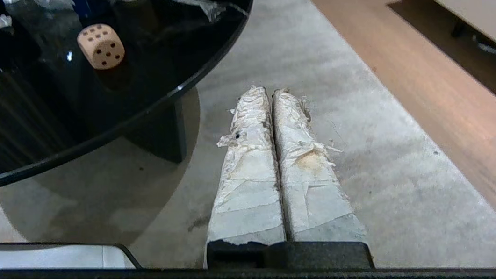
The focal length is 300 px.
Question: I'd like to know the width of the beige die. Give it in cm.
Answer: 5.5

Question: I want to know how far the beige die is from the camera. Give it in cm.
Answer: 43.4

